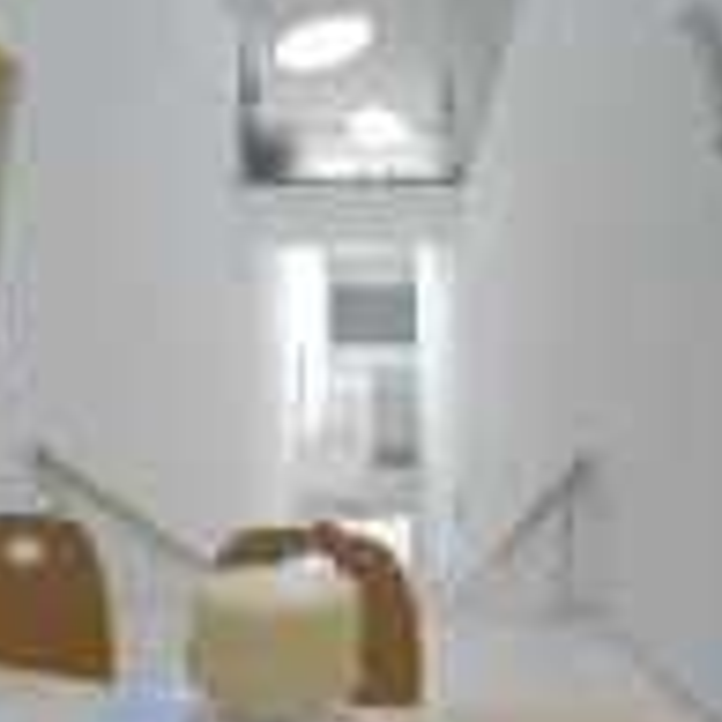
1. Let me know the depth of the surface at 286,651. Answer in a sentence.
That's 9.0 centimeters.
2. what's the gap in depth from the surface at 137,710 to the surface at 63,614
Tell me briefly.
Around 64.6 centimeters deeper.
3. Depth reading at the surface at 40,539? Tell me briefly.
Close to 119.2 centimeters.
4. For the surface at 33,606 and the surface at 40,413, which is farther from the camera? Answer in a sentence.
The surface at 40,413, it's more distant.
